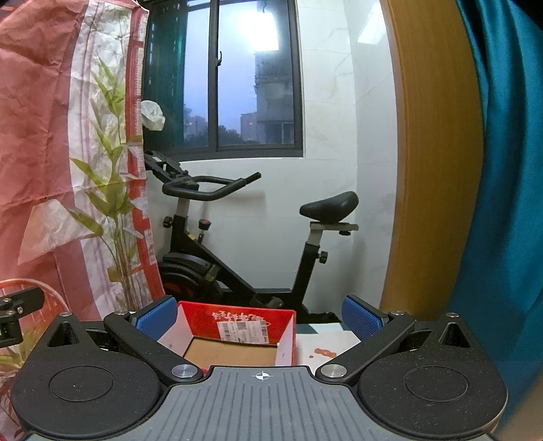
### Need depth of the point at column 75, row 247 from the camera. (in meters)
Maybe 0.560 m.

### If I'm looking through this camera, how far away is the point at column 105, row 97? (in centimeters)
I'd estimate 61.1 cm.

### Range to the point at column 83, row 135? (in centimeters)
I'd estimate 55.4 cm.

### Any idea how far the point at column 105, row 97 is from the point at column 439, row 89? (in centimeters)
approx 102.9 cm

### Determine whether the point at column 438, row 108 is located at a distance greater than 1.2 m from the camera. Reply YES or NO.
NO

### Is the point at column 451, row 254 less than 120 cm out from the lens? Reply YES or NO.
YES

